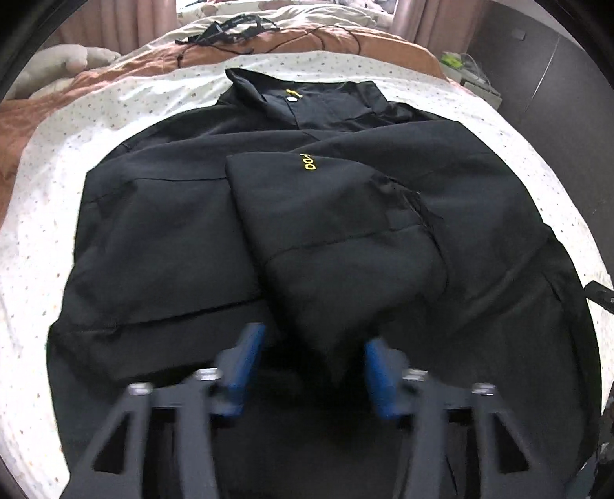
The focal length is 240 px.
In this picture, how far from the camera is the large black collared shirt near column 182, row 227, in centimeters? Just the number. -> 16.8
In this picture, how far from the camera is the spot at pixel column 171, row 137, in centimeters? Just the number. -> 23.9
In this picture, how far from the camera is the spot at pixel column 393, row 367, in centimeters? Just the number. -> 7.9
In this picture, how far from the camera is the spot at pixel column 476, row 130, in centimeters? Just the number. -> 35.9
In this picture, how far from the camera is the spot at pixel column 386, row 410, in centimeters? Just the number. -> 6.3
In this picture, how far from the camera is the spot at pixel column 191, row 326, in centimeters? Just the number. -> 13.2
